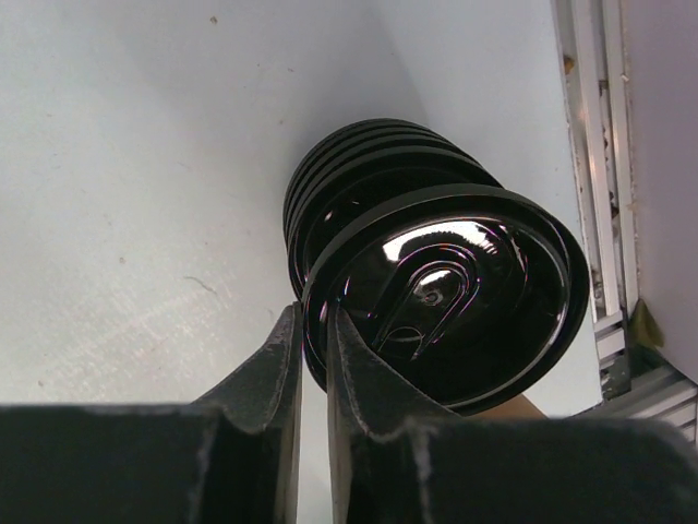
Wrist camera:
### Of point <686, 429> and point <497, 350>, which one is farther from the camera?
point <686, 429>

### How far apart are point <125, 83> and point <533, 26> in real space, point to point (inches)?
7.2 inches

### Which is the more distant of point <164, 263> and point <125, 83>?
point <164, 263>

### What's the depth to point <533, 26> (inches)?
8.7 inches

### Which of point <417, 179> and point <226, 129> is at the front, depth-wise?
point <417, 179>

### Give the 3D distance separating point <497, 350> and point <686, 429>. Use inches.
13.8 inches

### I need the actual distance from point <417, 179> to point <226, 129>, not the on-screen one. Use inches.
3.7 inches

